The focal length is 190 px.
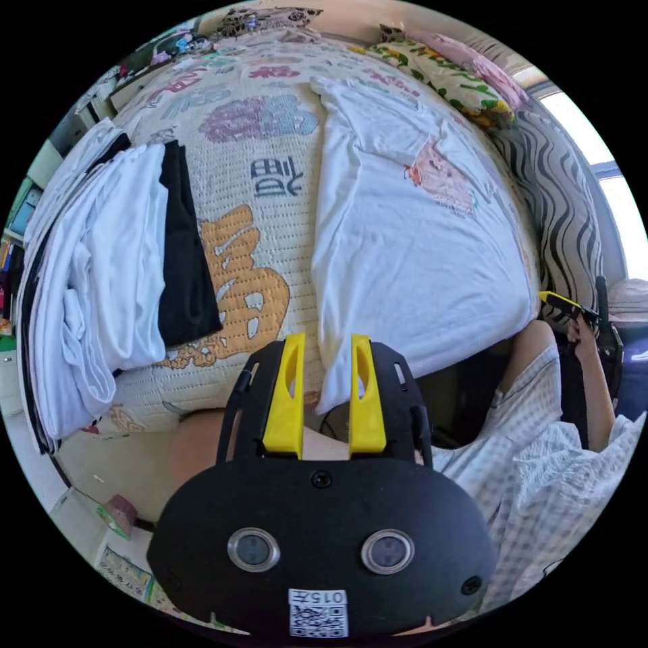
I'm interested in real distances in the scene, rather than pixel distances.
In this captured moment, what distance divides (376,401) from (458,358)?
256mm

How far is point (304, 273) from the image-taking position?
0.601 feet

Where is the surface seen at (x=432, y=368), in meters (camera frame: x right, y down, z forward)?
(0.147, 0.051, 0.237)

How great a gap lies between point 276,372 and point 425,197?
30.8 centimetres

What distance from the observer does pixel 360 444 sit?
0.198 ft

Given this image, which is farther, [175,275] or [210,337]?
[210,337]

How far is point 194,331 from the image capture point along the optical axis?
0.463ft

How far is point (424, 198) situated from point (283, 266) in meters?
0.235

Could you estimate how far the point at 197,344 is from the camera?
0.505ft

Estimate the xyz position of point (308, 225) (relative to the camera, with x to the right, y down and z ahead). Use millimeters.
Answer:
(-19, -112, 183)

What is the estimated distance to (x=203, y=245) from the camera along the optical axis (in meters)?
0.161

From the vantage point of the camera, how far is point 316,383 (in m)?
0.191

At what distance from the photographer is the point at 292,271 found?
180mm

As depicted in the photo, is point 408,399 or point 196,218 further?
point 196,218

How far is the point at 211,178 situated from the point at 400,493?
0.300 m

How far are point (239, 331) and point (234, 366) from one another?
3.4 centimetres

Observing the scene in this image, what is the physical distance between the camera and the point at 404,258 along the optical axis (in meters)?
0.208

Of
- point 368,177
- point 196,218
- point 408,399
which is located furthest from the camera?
point 368,177

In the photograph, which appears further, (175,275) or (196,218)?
(196,218)

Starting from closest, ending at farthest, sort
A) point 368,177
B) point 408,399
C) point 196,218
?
point 408,399, point 196,218, point 368,177

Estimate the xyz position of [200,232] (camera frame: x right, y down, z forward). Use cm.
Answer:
(-13.5, -10.6, 16.0)

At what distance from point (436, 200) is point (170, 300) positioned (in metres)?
0.360

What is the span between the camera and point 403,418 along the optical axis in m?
0.068
